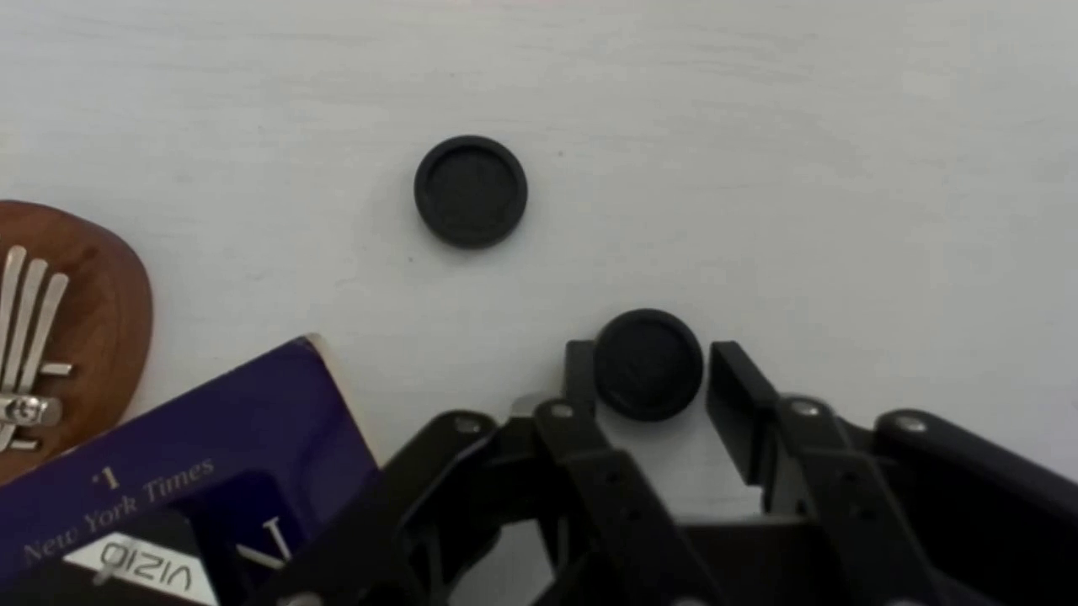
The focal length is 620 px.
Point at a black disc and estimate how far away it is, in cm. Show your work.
Pixel: (648, 366)
Edges: (648, 309), (648, 421)
Size in the image = 421 − 309 = 112 px
Actual size ≈ 3.0 cm
Distance from the camera = focal length × actual size ÷ size in the image = 620 × 3.0 ÷ 112 = 16.6 cm
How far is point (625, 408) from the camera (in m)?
0.164
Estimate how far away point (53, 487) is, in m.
0.128
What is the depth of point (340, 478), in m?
0.132
